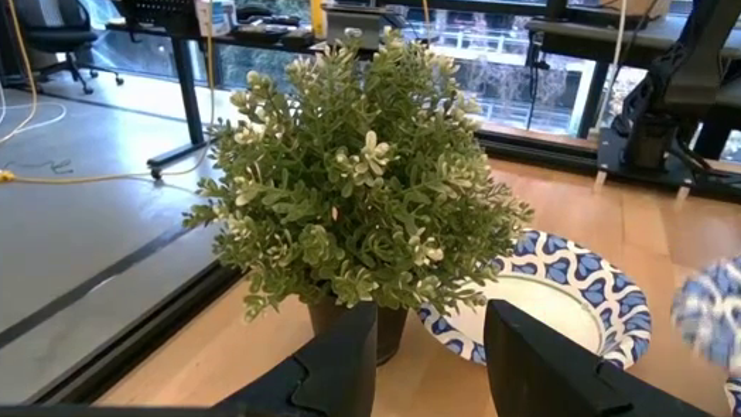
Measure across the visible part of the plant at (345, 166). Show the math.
Actual size ≈ 12.8 cm
Edges: (319, 56), (379, 305)
Apparent size = √((379 − 319)² + (305 − 56)²) = 256 px
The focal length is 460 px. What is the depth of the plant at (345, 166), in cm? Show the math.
Distance from the camera = focal length × actual size / apparent size = 460 × 12.8 / 256 = 23.0 cm
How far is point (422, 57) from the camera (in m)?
0.254
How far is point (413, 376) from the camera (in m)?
0.328
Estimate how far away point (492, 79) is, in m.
2.905
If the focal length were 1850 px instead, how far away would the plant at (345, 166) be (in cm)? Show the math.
Distance from the camera = focal length × actual size / apparent size = 1850 × 12.8 / 256 = 92.5 cm
